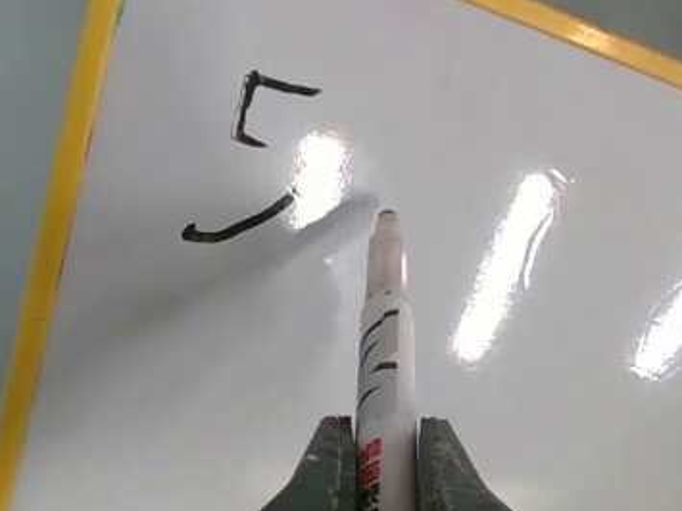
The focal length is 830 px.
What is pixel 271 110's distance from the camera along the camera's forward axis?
0.194 meters

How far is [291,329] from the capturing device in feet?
0.679

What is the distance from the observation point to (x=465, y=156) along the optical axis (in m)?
0.203

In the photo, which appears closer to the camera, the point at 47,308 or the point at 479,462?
the point at 47,308

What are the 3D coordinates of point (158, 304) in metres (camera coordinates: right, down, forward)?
(-0.043, 0.012, 0.200)

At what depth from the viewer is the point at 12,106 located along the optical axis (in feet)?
1.242

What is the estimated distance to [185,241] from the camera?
0.649 feet

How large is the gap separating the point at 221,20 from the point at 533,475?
144 millimetres

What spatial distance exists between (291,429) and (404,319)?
0.077 m

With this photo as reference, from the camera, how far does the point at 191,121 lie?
0.629 ft

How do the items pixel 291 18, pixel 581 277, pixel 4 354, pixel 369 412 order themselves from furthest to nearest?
pixel 4 354 > pixel 581 277 > pixel 291 18 > pixel 369 412

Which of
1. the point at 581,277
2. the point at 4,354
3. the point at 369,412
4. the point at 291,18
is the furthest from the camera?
the point at 4,354

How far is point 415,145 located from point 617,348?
0.081 m

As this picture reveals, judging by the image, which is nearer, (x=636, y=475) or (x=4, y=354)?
(x=636, y=475)

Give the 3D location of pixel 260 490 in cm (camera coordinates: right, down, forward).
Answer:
(-2.1, 6.2, 21.6)

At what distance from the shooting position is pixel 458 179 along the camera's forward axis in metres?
0.204

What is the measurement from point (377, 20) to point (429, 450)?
10.9cm

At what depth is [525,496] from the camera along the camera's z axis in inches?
8.96

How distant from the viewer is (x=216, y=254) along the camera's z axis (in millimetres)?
200

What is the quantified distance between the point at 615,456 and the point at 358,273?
9.5cm

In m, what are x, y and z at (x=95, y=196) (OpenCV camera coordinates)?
(-0.055, -0.013, 0.192)

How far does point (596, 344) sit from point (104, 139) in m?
0.135
